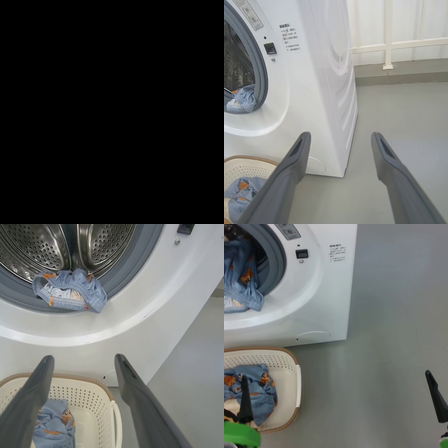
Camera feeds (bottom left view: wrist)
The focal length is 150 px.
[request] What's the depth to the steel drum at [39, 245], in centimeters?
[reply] approx. 46.8 cm
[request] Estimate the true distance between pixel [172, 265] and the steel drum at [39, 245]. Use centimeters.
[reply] approx. 44.3 cm
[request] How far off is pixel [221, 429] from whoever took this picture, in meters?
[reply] approx. 0.475 m
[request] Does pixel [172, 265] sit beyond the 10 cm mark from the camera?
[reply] yes
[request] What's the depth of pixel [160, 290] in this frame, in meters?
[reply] approx. 0.273 m
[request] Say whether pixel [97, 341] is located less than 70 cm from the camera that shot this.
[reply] yes
